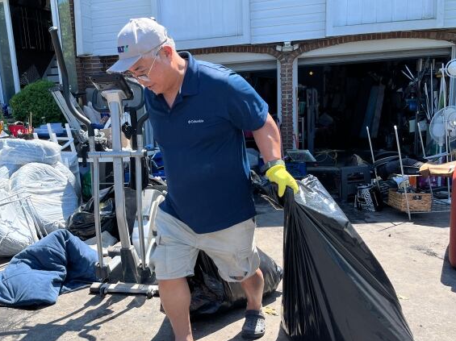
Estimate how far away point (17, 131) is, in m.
6.812
